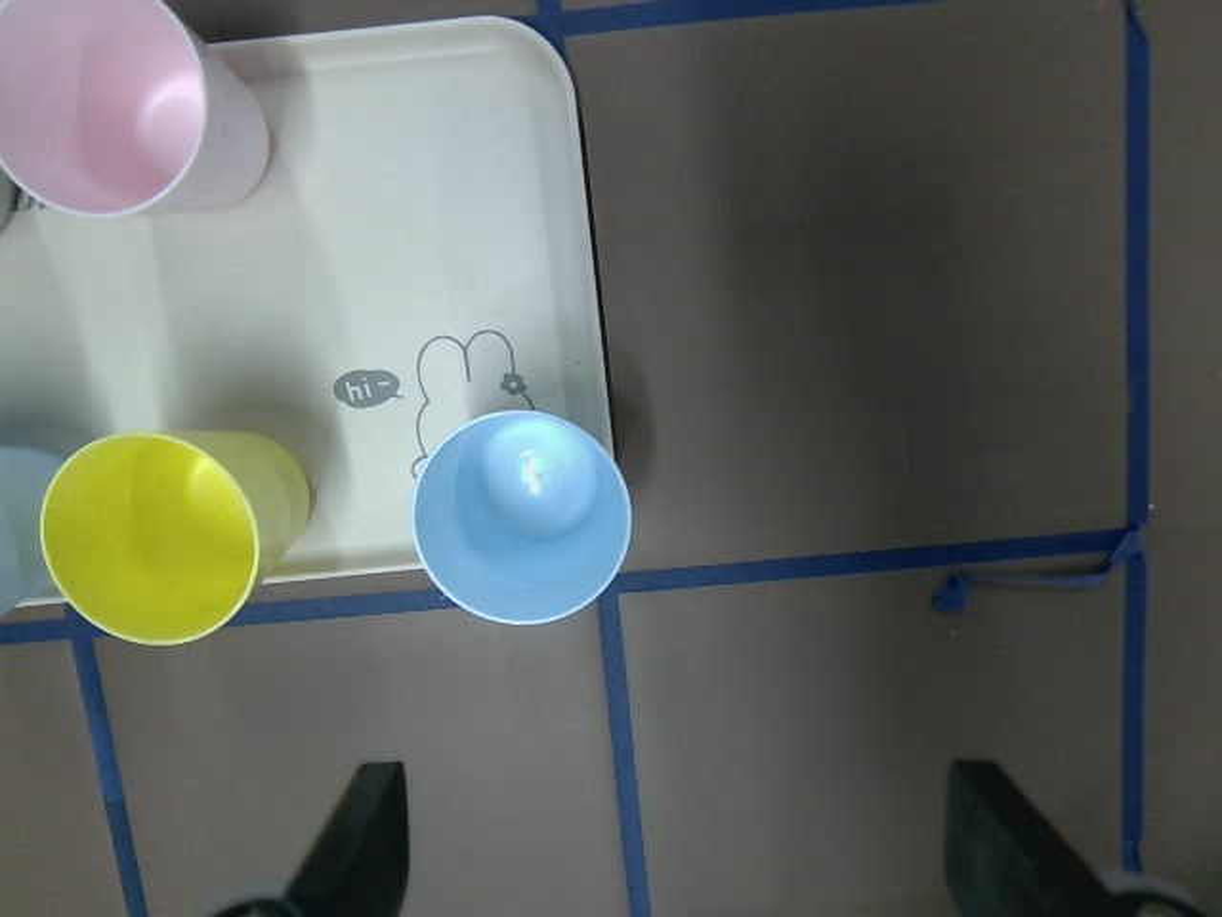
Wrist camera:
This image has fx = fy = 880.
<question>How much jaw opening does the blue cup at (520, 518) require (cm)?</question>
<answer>around 7.7 centimetres</answer>
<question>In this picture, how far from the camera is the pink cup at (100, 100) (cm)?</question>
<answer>around 31.6 centimetres</answer>
